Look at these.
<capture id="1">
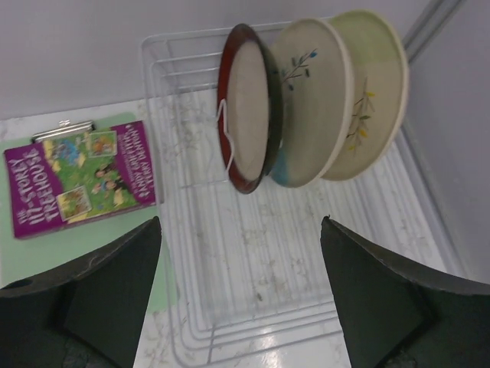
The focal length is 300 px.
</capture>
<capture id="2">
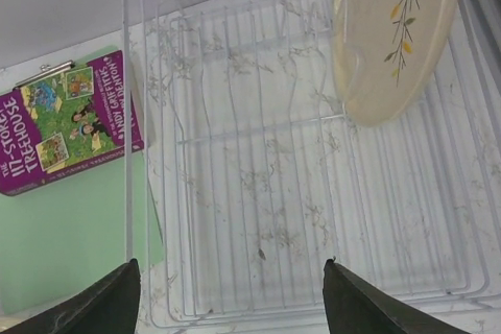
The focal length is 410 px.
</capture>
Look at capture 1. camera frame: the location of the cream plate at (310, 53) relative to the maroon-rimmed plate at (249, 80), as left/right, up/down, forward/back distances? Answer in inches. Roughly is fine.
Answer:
right: 3 inches, up: 1 inch and back: 1 inch
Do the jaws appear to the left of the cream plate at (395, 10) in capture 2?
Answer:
yes
